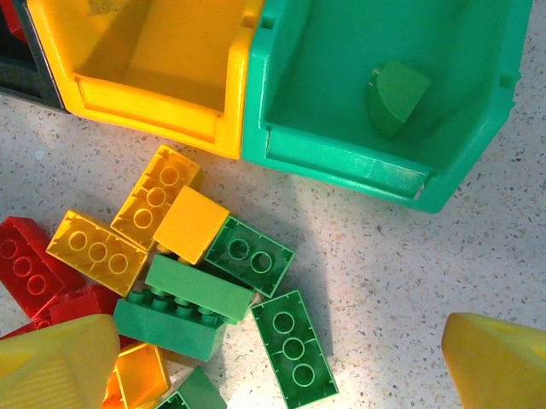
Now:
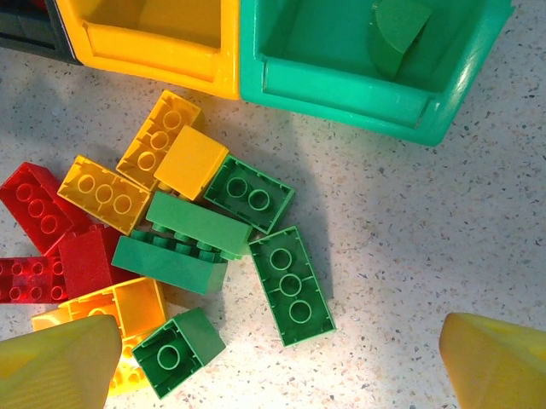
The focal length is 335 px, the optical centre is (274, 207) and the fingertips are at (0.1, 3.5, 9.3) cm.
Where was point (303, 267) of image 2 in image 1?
[305, 331]
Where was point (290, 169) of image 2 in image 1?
[289, 226]
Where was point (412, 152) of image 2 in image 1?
[408, 211]
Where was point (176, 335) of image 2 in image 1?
[180, 406]
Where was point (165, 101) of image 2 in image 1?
[162, 156]
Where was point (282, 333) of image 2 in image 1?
[286, 396]
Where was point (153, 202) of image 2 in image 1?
[152, 266]
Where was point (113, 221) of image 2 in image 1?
[109, 281]
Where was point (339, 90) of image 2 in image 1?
[344, 160]
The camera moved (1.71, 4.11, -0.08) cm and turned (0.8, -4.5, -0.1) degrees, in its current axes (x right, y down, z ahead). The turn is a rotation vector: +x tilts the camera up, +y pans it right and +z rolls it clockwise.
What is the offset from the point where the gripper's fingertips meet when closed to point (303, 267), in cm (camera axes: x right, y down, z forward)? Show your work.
Match in image 1: (305, 331)
Lens distortion: small
With the camera's turn undone = (305, 331) rotated by (-0.8, 4.5, 0.1) degrees = (332, 338)
Shift in y = 338 - 267 = 71 px
Pixels from centre = 338 - 207 = 131 px
Depth = (focal length * move down - pixels from centre * move ahead) / shift = (335 * 4.11 - 131 * (-0.08)) / 71 = (1376.85 - (-10.48)) / 71 = 1387.33 / 71 = 19.5 cm
Right of the camera = (x - centre x) * depth / focal length = (303 - 274) * 19.5 / 335 = 1.7 cm
Down from the camera = (y - centre y) * depth / focal length = (267 - 207) * 19.5 / 335 = 3.5 cm
From the fingertips = (right, down, depth) - fingertips = (1.7, 3.5, 19.5) - (0.1, 3.5, 9.3) = (1.6, 0.0, 10.2) cm
Between the fingers? no
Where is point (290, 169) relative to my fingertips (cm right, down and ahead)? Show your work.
Match in image 1: (289, 226)
Lens distortion: small
With the camera's turn undone = (289, 226) rotated by (-0.8, 4.5, 0.1) degrees = (315, 231)
Shift in y = 231 - 169 = 62 px
Pixels from centre = 231 - 207 = 24 px
Depth = (focal length * move down - pixels from centre * move ahead) / shift = (335 * 4.11 - 24 * (-0.08)) / 62 = (1376.85 - (-1.92)) / 62 = 1378.77 / 62 = 22.2 cm
Right of the camera = (x - centre x) * depth / focal length = (290 - 274) * 22.2 / 335 = 1.1 cm
Down from the camera = (y - centre y) * depth / focal length = (169 - 207) * 22.2 / 335 = -2.5 cm
From the fingertips = (right, down, depth) - fingertips = (1.1, -2.5, 22.2) - (0.1, 3.5, 9.3) = (1.0, -6.0, 12.9) cm
Between the fingers? no
